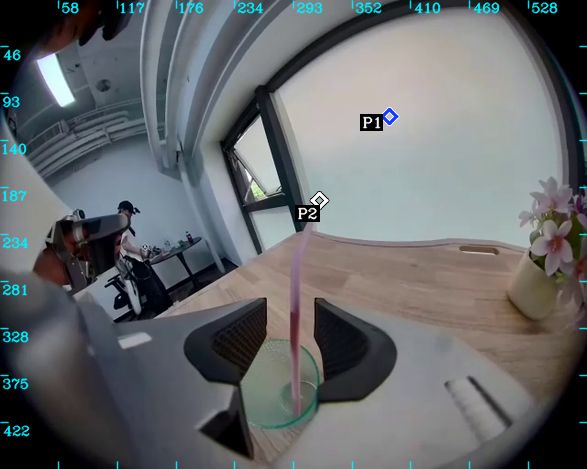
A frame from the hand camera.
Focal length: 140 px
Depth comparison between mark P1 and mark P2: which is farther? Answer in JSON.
{"result": "mark P2"}
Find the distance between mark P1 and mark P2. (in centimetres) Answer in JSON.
{"result_cm": 65.2}
